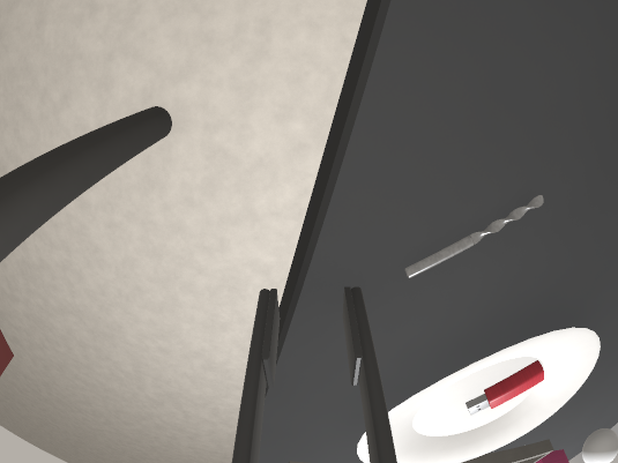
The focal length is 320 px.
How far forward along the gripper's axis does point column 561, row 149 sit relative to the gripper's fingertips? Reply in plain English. About 0.5 cm.
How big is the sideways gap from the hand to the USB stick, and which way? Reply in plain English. About 10.4 cm right.
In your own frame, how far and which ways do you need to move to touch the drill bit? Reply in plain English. Looks like 5.2 cm right, 2.2 cm up and 0.3 cm forward.
